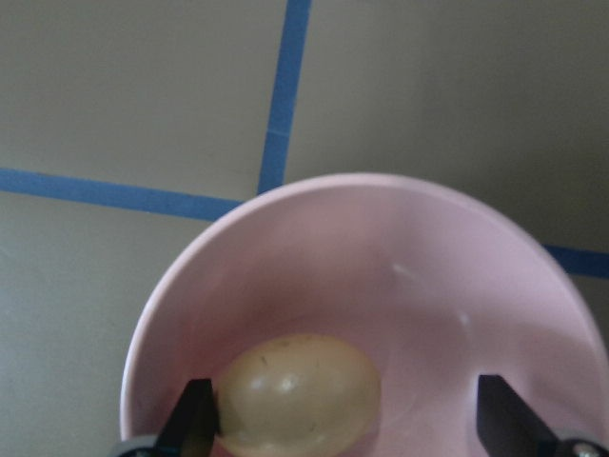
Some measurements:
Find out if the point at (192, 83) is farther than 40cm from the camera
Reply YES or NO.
NO.
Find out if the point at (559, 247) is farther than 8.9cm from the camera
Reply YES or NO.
YES.
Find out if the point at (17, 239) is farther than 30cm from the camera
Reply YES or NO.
NO.
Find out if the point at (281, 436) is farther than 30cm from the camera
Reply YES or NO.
NO.
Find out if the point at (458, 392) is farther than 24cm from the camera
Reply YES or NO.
NO.
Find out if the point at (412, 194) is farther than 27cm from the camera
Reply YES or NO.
NO.
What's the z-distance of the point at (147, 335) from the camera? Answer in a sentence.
I'd say 13.9cm.
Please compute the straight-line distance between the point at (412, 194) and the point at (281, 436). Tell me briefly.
Close to 9.0cm.
